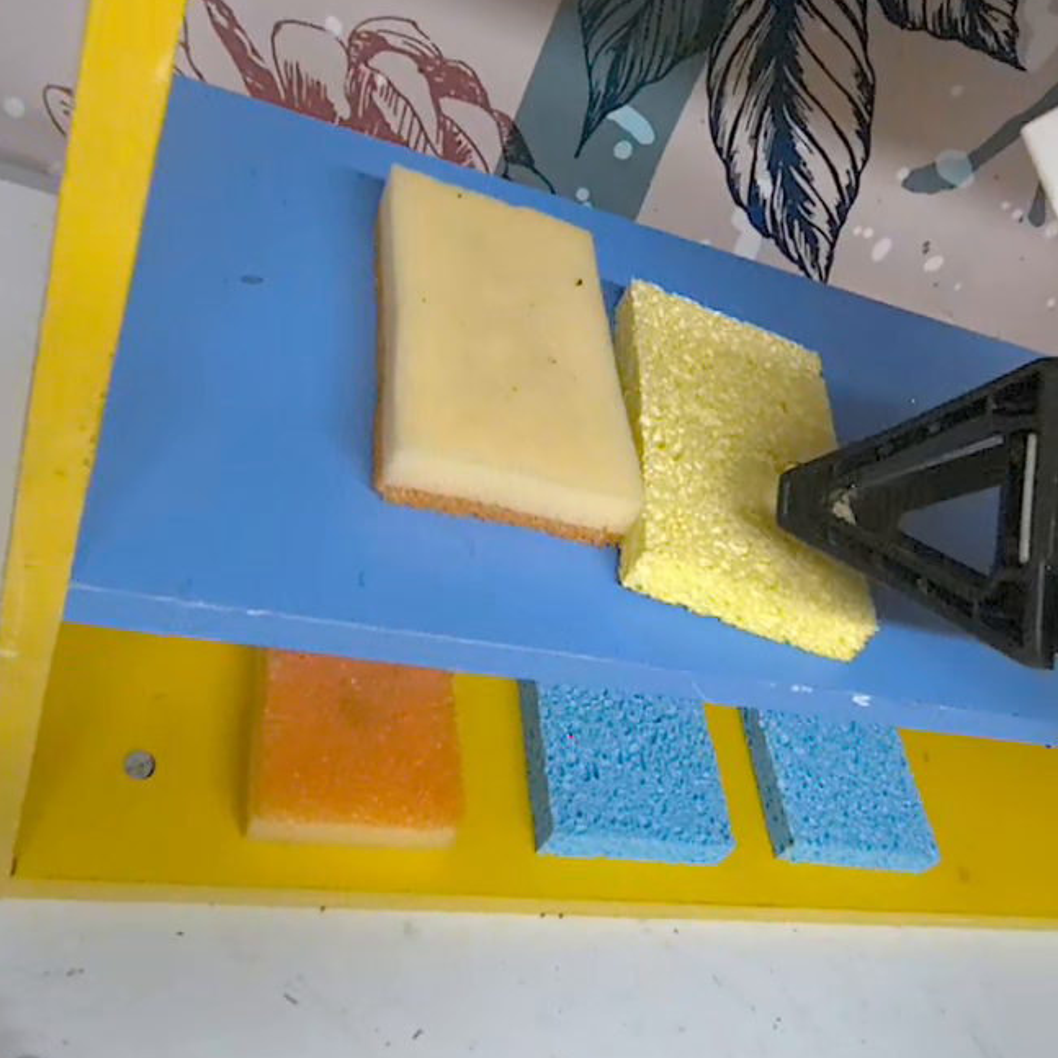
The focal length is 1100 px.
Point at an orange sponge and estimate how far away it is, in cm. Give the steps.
Pixel: (352, 735)
Opposite edges: (252, 743), (459, 761)
Apparent span = sqrt((459 - 252)^2 + (761 - 743)^2) = 208 px
Actual span ≈ 6.9 cm
Depth = focal length * actual span / apparent span = 1100 * 6.9 / 208 = 36.5 cm
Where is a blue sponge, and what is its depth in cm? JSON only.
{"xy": [614, 749], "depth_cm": 41.8}
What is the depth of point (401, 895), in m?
0.365
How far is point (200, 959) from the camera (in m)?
0.336
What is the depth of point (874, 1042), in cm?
42.0
